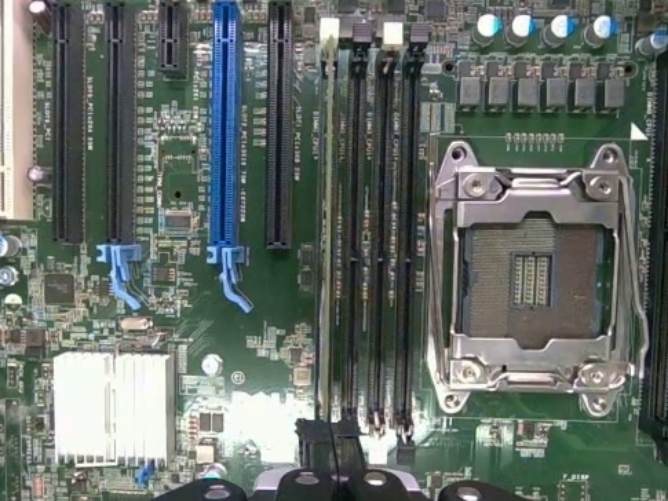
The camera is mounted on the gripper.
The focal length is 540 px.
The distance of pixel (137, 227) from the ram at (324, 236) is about 3 inches.
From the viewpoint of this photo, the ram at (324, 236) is 8 inches away.
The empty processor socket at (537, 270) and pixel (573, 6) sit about 4 inches from each other.
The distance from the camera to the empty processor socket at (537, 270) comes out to 8 inches.
